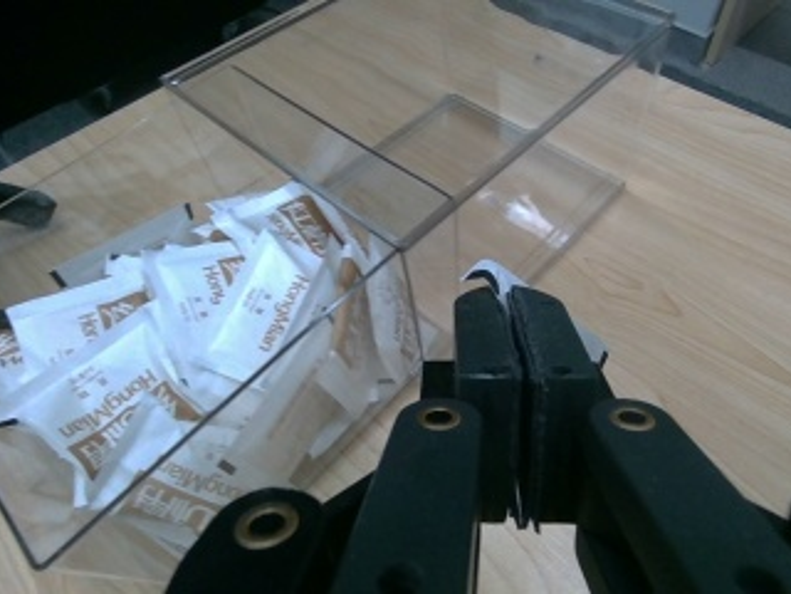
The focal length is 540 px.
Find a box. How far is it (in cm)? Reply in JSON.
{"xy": [438, 117], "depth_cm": 38.8}
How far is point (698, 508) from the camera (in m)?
0.055
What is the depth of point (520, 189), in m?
0.223
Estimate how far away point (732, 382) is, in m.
0.266
